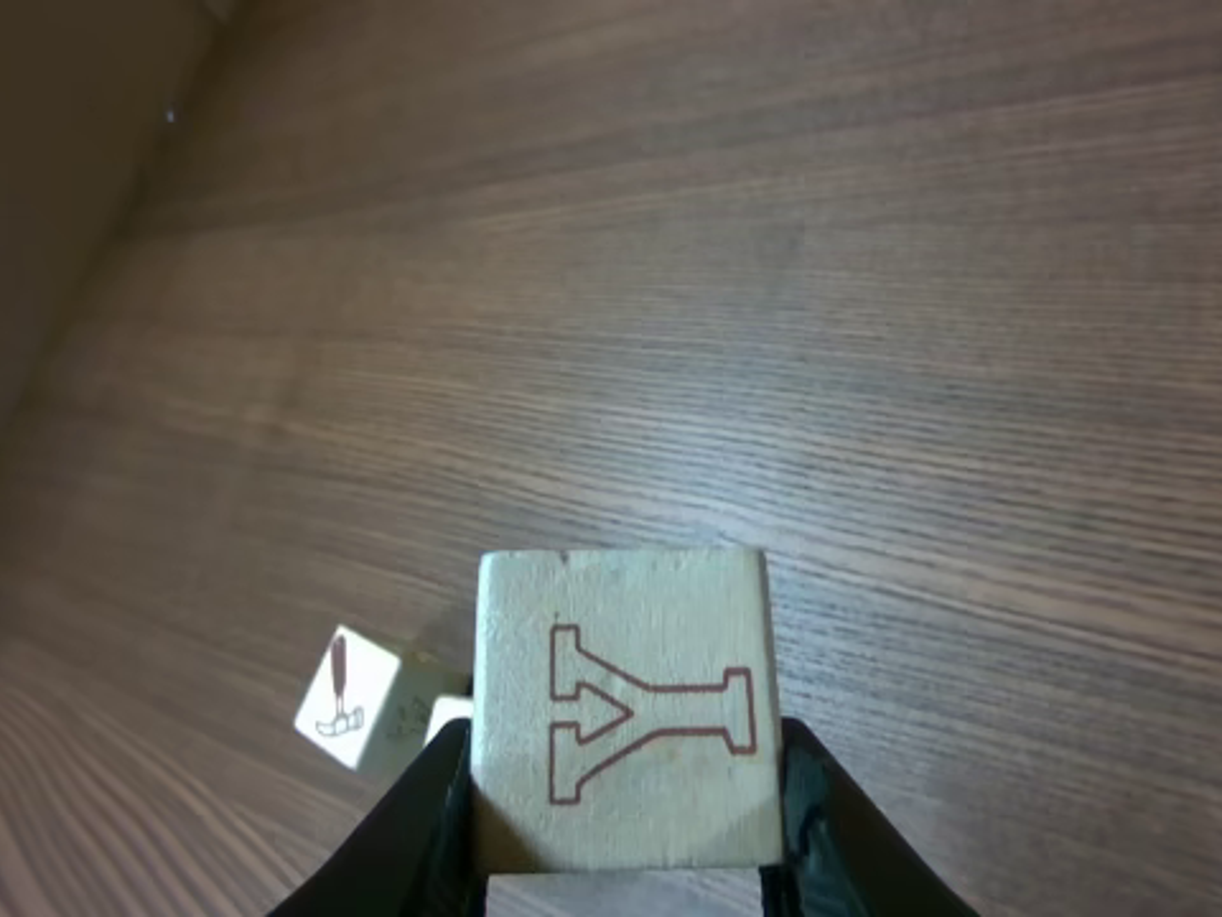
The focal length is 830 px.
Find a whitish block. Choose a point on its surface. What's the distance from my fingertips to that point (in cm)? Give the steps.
Where the fingertips would meet: at (631, 759), depth ~ 9.5 cm
Whitish block: at (627, 686), depth ~ 8.3 cm
Forward = object depth - fingertip depth = 8.3 - 9.5 = -1.2 cm
Right of the fingertips ~ 0.0 cm
Down from the fingertips ~ -1.2 cm
Straight-line distance = sqrt(forward**2 + right**2 + down**2) = sqrt((-1.2)**2 + 0.0**2 + (-1.2)**2) = 1.7 cm
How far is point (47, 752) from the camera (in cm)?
33.3
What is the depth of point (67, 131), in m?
0.483
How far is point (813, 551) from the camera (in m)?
0.202
